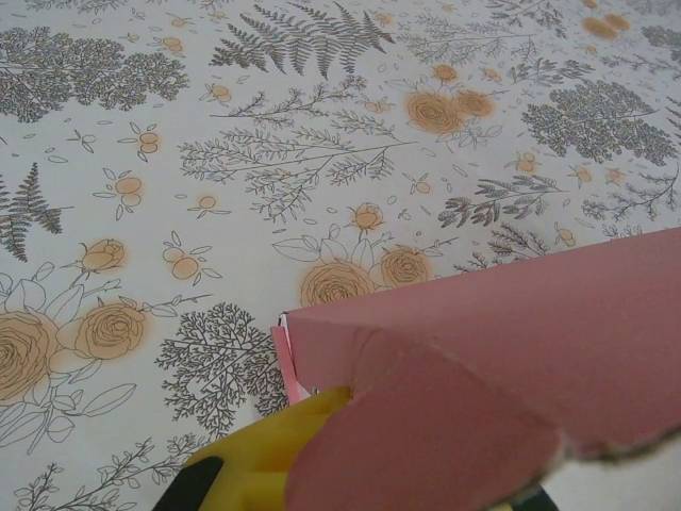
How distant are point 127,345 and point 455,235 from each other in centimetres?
18.5

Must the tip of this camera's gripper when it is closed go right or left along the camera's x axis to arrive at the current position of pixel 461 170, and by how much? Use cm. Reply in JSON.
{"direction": "right", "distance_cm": 7.8}

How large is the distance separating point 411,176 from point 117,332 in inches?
7.46

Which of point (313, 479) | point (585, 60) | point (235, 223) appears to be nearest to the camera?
point (313, 479)

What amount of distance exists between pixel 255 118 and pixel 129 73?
8.8 centimetres

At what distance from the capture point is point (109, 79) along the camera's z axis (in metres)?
0.262

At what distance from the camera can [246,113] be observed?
270 millimetres

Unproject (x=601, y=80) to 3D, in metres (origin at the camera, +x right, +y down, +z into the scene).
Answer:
(0.243, -0.166, 0.387)

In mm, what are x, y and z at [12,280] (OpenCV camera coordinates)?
(-150, 11, 186)

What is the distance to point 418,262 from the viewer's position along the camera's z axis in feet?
0.771

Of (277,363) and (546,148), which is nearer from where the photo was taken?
(277,363)

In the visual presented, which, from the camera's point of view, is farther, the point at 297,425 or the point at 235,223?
the point at 235,223

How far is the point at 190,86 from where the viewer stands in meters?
0.273

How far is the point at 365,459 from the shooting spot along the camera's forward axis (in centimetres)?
6.2

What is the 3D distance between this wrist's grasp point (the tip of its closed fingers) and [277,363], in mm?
103

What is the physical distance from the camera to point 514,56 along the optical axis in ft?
1.236

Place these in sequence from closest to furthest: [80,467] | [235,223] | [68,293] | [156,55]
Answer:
[80,467] < [68,293] < [235,223] < [156,55]

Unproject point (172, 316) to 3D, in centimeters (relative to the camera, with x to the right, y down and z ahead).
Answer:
(-8.0, 2.8, 19.2)

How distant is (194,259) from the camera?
0.685ft

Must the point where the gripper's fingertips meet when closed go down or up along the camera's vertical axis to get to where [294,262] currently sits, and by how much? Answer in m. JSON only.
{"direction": "up", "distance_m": 0.031}

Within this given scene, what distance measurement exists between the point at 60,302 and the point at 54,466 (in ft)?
0.225

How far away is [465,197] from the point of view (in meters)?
0.270

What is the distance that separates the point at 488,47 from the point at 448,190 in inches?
7.62

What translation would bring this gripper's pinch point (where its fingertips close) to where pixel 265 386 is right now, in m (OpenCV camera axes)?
(-0.037, 0.024, 0.090)

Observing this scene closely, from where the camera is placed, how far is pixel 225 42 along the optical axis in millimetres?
305

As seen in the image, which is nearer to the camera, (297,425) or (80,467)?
(297,425)

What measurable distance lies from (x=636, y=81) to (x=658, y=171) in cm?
13.0
